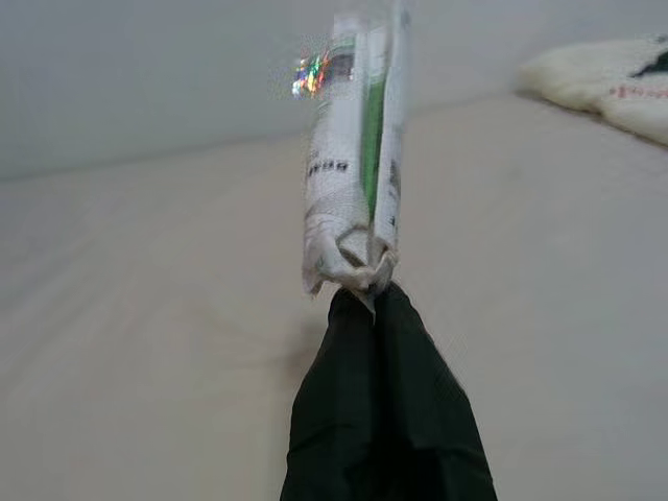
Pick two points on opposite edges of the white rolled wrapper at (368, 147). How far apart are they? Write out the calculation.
Actual size ≈ 3.1 cm
Edge pixels: (310, 144), (401, 150)
Size in the image = √((401 − 310)² + (150 − 144)²) = 91 px
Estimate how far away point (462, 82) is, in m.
0.850
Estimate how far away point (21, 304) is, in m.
0.459
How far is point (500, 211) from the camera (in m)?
0.475
